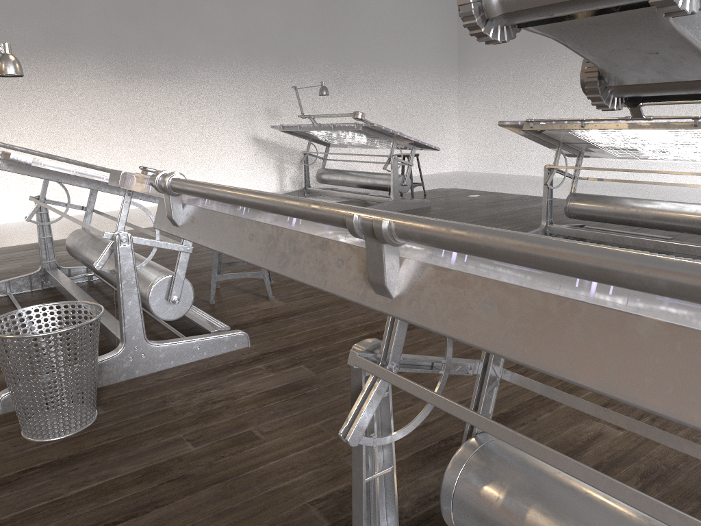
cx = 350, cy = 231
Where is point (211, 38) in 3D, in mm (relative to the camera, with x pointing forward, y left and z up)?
(7593, 1736, 2420)

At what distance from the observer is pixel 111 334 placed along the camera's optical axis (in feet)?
8.34

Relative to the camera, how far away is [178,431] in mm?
1965

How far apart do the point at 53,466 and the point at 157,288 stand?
0.85 m

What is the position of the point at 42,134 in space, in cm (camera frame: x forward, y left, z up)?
(661, 336, 105)

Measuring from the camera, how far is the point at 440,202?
6824mm

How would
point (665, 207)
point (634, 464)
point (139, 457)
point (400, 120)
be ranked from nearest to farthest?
point (634, 464)
point (139, 457)
point (665, 207)
point (400, 120)

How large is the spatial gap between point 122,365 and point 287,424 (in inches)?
30.9

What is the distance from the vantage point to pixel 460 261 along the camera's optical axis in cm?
35

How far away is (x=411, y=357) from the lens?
1.09 m

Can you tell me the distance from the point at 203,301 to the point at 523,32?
738 centimetres

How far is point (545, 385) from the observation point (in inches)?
44.8

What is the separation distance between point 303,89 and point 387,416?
773 cm

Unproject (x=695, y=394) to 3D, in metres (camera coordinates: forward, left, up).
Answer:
(0.25, -0.14, -0.07)

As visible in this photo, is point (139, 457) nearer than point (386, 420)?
No

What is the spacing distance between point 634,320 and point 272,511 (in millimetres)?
1479

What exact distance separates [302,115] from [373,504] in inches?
227

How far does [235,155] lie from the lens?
7.98 m

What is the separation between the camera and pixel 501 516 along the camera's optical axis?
103 centimetres

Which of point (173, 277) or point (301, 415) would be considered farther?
point (173, 277)

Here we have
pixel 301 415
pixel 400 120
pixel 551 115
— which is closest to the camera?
pixel 301 415

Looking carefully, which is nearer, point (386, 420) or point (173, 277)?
point (386, 420)

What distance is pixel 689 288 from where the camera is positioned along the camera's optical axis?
23 centimetres
